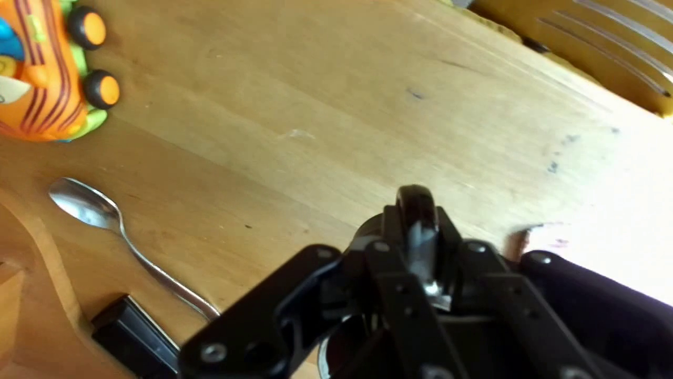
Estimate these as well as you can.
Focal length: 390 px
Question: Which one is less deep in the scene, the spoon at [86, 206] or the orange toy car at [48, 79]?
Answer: That would be the orange toy car.

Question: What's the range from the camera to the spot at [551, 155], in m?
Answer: About 0.309 m.

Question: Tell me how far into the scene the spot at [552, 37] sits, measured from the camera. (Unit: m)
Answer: Around 0.521 m.

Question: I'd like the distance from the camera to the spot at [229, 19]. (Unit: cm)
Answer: About 28.6 cm from the camera.

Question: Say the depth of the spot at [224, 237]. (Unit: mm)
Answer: Roughly 366 mm from the viewpoint.

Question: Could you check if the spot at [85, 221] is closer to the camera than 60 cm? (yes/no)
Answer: Yes.

